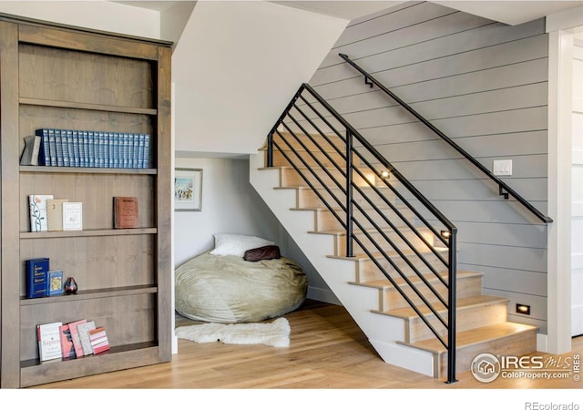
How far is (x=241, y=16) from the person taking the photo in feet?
13.0

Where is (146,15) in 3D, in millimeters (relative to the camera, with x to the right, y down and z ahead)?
(-973, -1271, 4031)

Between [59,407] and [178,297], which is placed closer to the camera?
[59,407]

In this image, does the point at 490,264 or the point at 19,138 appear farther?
the point at 490,264

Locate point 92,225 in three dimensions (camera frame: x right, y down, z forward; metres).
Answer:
(-1.28, 0.13, 3.88)

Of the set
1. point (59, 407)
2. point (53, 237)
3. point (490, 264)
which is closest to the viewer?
point (59, 407)

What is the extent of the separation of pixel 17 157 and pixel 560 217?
349cm

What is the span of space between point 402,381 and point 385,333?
0.46 meters

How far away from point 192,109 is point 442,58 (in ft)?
6.68

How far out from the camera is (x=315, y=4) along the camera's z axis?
13.2 ft

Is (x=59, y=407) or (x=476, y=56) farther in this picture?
(x=476, y=56)

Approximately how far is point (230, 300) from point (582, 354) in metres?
2.67

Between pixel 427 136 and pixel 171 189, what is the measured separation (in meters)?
2.20

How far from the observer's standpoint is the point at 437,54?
16.0ft

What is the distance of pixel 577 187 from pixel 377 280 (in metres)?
1.71

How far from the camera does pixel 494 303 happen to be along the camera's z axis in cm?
433

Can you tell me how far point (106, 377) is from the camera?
3.59 metres

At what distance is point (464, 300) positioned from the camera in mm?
4371

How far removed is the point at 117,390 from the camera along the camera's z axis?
10.9 ft

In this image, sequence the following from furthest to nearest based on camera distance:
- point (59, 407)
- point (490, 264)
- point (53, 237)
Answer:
point (490, 264)
point (53, 237)
point (59, 407)

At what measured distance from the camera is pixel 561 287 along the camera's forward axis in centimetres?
414

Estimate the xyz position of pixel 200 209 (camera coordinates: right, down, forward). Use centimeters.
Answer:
(-91, 4, 605)

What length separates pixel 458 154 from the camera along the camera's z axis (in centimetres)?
474
